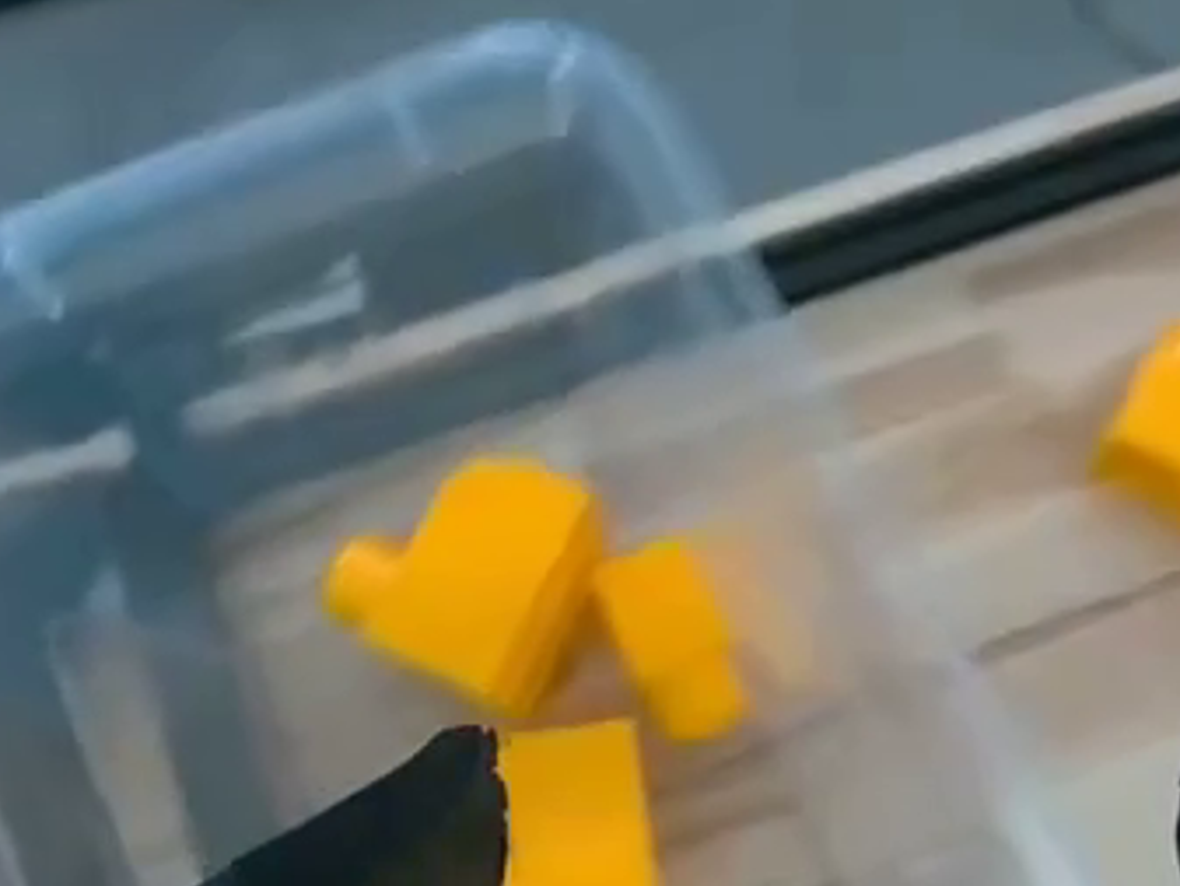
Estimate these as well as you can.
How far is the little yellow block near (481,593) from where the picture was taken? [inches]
Roughly 11.9in.

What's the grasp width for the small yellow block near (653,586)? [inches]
Roughly 1.3in.

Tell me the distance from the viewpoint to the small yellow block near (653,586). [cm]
Roughly 33.7cm.

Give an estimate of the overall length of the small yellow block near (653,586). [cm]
Roughly 6.0cm.

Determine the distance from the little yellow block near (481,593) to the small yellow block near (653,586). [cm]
Roughly 5.5cm.

